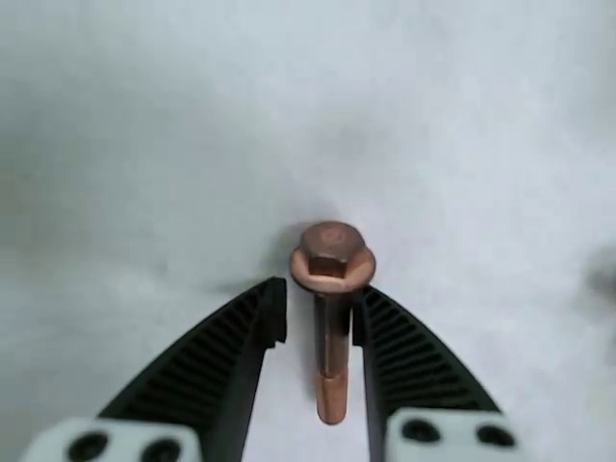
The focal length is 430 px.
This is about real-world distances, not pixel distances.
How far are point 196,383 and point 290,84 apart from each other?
0.076 m

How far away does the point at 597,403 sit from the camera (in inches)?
6.87

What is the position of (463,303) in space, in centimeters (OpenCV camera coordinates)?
(5.3, 2.5, 15.0)

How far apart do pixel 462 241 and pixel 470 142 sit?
0.032 metres

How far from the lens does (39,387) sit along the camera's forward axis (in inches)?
6.23

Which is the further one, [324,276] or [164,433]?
[324,276]

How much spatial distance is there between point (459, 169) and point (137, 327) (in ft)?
0.382

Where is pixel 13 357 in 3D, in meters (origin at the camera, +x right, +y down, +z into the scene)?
(-0.103, 0.044, 0.151)

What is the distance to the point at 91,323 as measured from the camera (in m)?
0.147

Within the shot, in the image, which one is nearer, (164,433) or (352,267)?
(164,433)

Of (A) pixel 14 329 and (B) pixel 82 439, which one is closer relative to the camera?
(B) pixel 82 439

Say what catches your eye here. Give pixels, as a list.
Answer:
- copper bolt (332, 258)

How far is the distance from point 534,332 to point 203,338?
0.390 ft

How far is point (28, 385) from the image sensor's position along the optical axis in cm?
15.7

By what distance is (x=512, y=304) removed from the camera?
150 millimetres

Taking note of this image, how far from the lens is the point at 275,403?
168mm

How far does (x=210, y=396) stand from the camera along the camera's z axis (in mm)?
89

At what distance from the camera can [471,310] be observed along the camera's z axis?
0.152 metres
